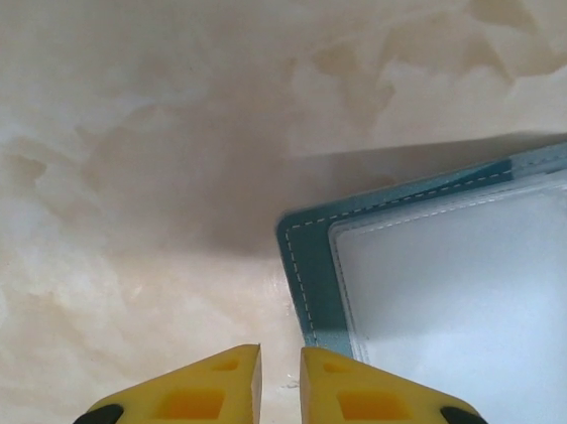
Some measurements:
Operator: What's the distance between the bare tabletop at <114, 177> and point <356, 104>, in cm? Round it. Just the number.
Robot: 7
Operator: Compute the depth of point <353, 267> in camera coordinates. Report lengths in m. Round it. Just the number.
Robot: 0.11
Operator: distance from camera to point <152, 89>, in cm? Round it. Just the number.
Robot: 11
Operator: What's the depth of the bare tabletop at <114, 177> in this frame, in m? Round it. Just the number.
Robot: 0.12
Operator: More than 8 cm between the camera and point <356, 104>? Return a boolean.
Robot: True
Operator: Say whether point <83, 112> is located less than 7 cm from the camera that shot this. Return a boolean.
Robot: False
